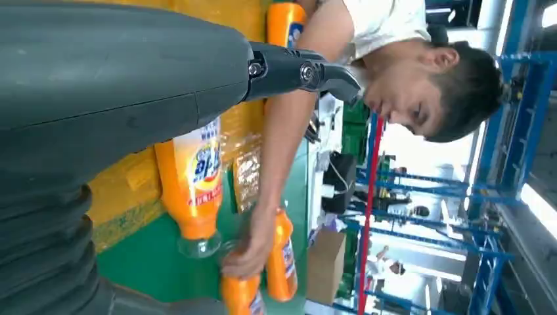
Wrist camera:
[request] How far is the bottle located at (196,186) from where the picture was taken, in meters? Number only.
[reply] 0.343
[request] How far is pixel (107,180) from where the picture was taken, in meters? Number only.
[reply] 0.304
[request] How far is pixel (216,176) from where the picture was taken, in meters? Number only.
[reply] 0.371
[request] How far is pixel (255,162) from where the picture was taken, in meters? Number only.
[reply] 0.612
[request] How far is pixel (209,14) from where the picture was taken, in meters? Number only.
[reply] 0.428
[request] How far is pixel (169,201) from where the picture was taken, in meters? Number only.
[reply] 0.349
